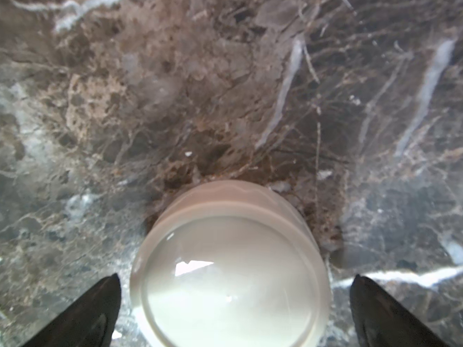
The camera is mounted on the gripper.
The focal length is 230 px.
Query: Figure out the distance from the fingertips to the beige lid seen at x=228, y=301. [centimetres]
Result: 0.6 cm
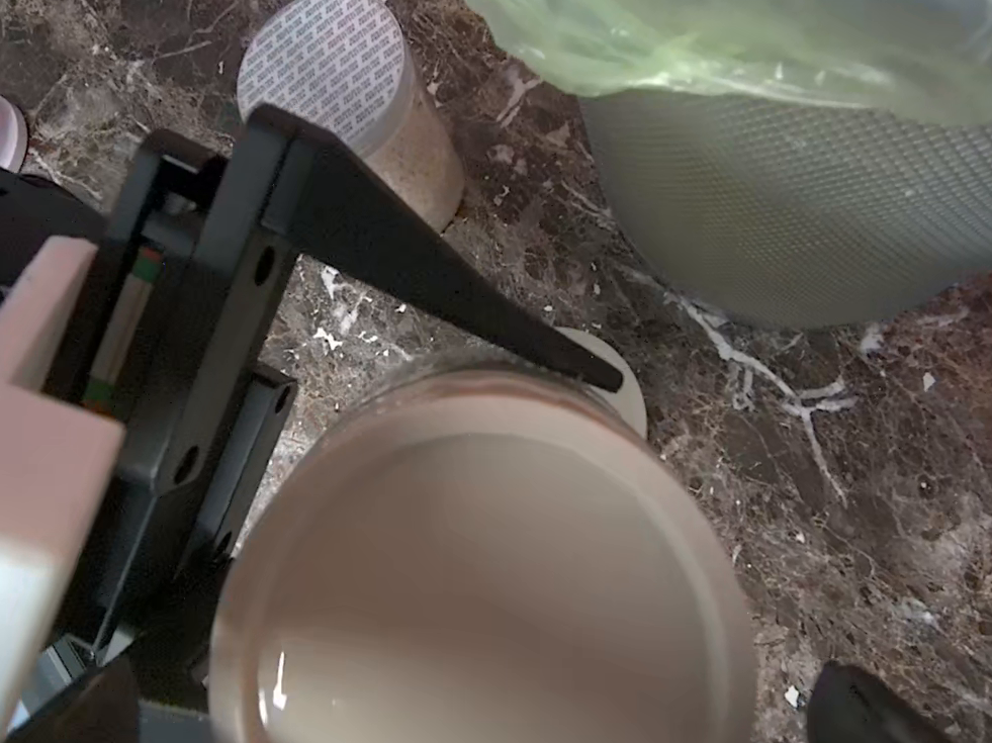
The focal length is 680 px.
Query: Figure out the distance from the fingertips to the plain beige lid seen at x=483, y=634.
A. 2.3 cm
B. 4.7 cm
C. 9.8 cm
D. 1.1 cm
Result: D
